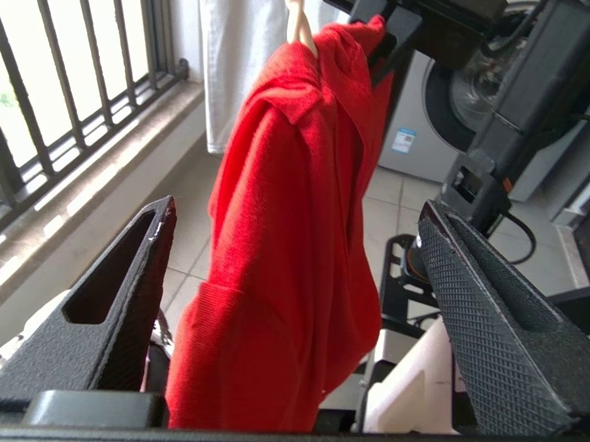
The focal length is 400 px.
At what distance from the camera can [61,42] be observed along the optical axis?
946 millimetres

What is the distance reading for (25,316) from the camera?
2.850ft

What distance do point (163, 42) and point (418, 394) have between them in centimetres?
138.4

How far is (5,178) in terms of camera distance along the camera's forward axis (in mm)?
819

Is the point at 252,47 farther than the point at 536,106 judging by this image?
Yes

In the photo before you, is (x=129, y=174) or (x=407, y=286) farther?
(x=129, y=174)

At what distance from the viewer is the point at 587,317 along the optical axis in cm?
29.2

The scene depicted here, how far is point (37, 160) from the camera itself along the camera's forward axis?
96.9 cm

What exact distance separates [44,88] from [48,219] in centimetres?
33.1

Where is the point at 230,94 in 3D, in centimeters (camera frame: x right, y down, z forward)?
(-15.3, -29.9, 93.3)

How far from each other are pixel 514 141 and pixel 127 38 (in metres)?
1.17

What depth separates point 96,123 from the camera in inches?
44.48

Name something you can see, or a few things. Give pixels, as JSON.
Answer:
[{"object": "cream hanger", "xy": [299, 27]}]

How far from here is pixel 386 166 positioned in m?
1.71

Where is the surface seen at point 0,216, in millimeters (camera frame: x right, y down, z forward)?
(-652, -10, 828)

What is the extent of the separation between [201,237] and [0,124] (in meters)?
0.65

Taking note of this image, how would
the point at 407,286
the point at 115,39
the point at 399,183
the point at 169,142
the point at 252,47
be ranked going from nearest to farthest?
the point at 407,286 → the point at 252,47 → the point at 115,39 → the point at 169,142 → the point at 399,183

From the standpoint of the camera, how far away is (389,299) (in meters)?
0.66
